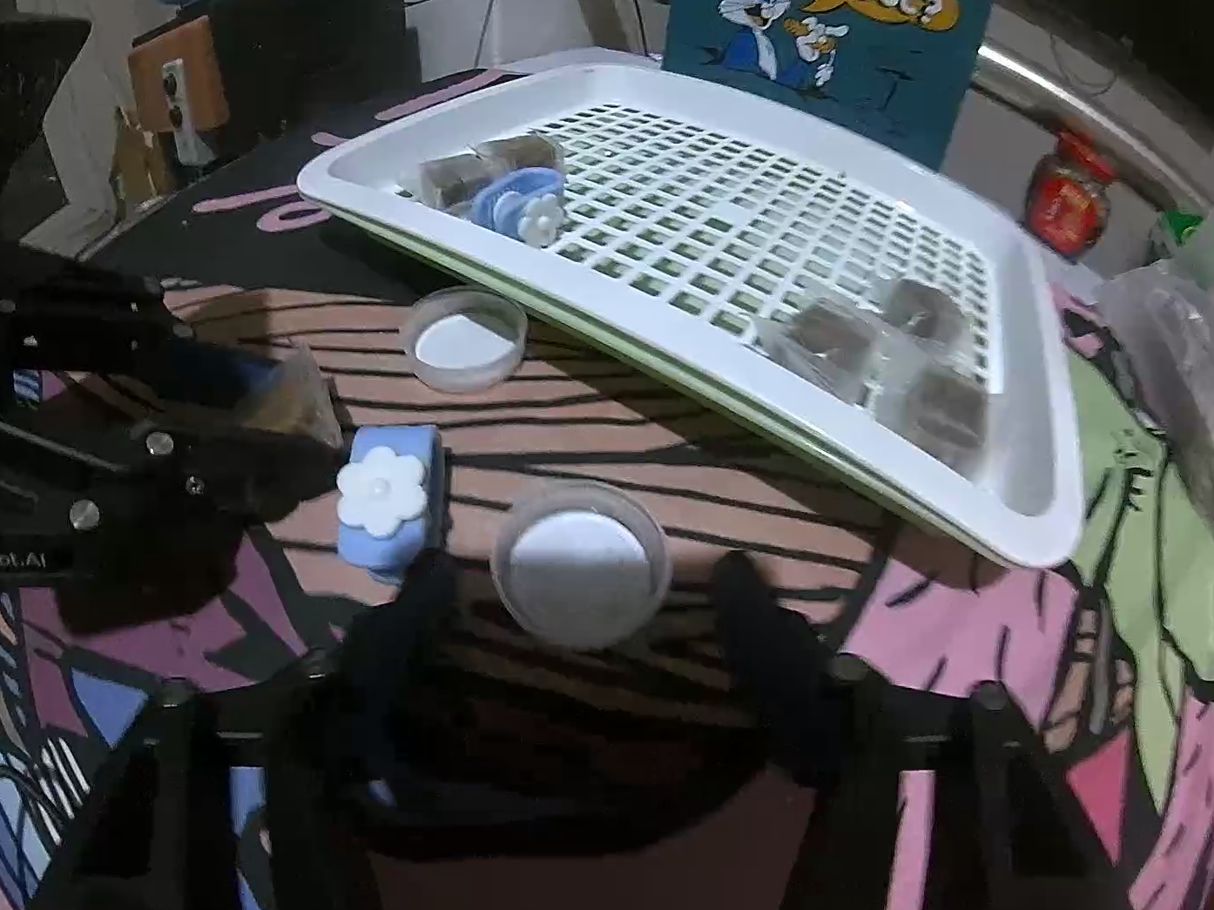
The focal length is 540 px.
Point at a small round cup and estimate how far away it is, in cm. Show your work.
Position in the image: (581, 573)
Edge pixels: (501, 524), (658, 609)
Size in the image = sqrt((658 - 501)**2 + (609 - 524)**2) = 179 px
Actual size ~ 4.4 cm
Depth = focal length * actual size / size in the image = 540 * 4.4 / 179 = 13.3 cm
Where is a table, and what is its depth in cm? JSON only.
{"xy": [751, 795], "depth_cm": 9.4}
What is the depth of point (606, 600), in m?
0.12
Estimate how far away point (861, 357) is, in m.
0.14
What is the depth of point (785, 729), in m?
0.07
